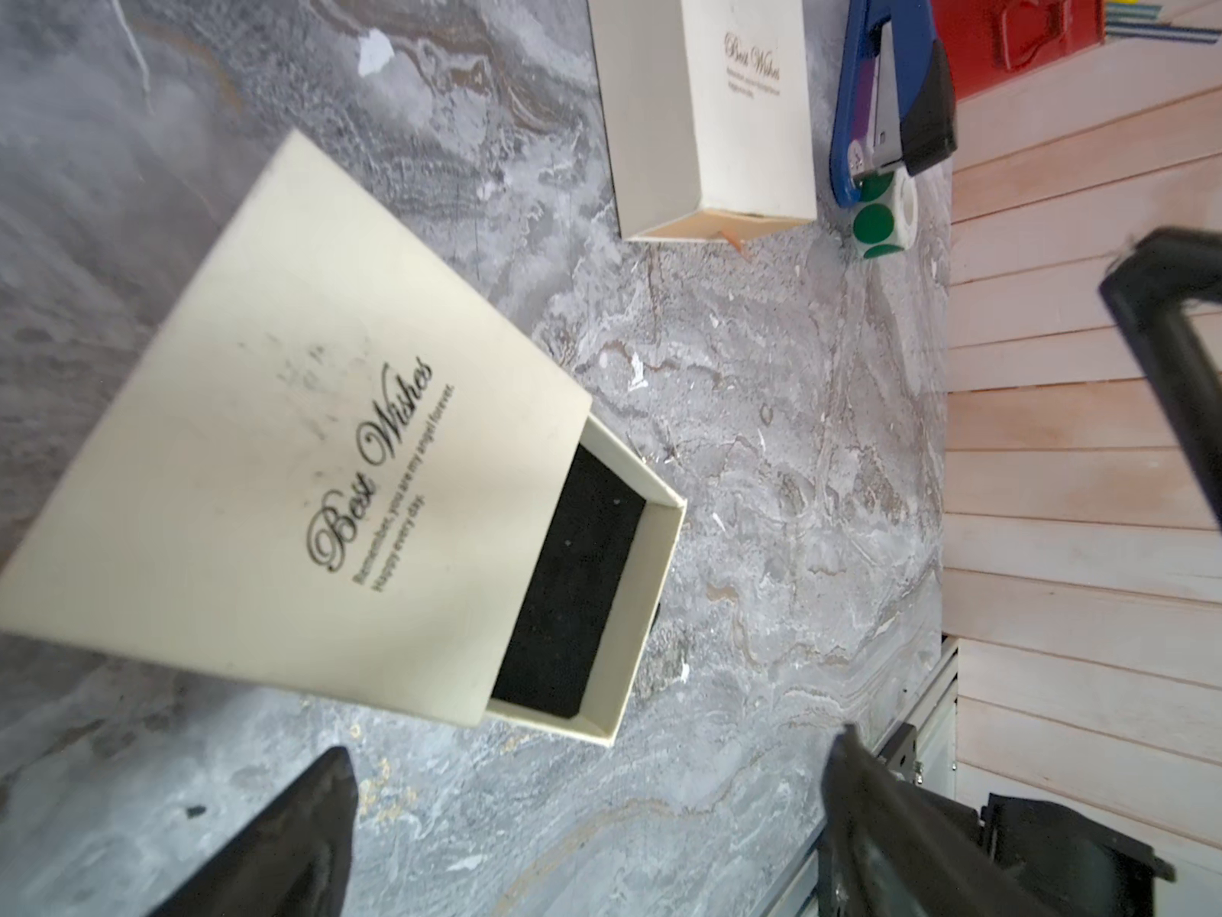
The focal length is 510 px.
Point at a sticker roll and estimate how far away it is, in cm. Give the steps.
Position in the image: (886, 215)
Opposite edges: (851, 220), (917, 206)
Size in pixels = sqrt((917 - 851)**2 + (220 - 206)**2) = 67 px
True size ~ 4.7 cm
Distance from the camera = focal length * true size / size in pixels = 510 * 4.7 / 67 = 35.8 cm
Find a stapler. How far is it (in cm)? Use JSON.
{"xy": [896, 90], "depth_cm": 30.3}
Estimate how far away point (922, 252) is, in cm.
46.1
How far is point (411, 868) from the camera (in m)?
0.137
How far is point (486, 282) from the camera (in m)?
0.148
